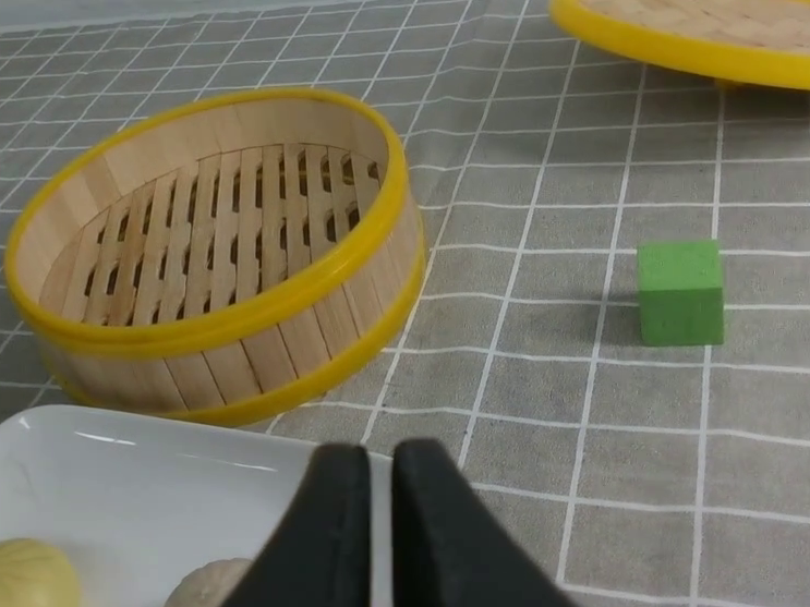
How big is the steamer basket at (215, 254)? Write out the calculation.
Physical span ≈ 20.1 cm
Opposite edges: (35, 336), (409, 189)
Span in pixels = √((409 - 35)² + (336 - 189)²) = 402 px
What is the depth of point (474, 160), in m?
0.627
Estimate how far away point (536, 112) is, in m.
0.655
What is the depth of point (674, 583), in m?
0.372
